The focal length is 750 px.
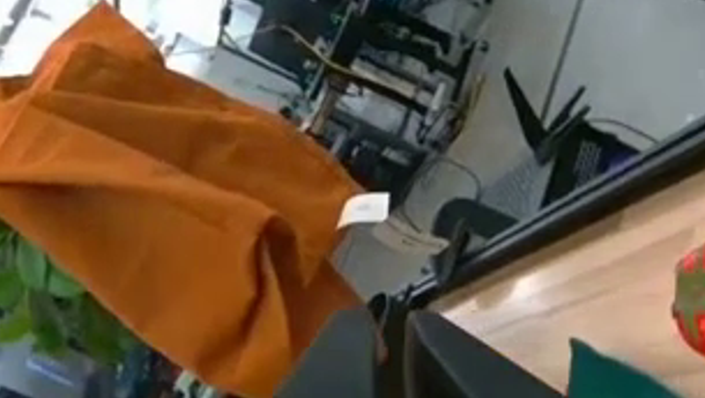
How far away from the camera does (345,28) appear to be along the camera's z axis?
14.254 ft

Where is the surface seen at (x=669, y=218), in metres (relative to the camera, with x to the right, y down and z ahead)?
(0.191, 0.012, 0.468)

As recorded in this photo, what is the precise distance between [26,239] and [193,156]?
0.118 metres

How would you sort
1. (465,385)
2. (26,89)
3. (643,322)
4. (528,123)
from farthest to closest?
(528,123) > (26,89) > (643,322) > (465,385)

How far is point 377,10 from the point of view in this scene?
4.384 metres

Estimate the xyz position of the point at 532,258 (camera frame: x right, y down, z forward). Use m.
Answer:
(0.148, 0.049, 0.634)

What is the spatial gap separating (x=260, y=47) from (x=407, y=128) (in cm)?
98.2

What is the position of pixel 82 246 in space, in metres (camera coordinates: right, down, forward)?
(-0.152, 0.027, 0.414)

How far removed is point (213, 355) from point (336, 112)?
4.033 m

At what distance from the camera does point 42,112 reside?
0.455 metres

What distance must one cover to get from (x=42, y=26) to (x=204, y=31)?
932mm

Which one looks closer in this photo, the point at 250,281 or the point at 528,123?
the point at 250,281

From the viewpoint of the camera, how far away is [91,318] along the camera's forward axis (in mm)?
499

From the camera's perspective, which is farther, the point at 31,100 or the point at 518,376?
the point at 31,100

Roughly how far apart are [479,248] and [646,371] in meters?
0.300

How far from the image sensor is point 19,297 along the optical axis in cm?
49.8

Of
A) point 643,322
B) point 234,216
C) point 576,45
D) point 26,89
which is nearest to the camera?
point 234,216

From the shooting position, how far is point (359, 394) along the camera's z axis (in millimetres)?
77

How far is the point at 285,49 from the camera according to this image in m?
4.403

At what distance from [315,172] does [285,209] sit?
0.044 meters

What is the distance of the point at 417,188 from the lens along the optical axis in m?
4.371

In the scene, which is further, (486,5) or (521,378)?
(486,5)

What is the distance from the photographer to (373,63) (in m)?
4.417
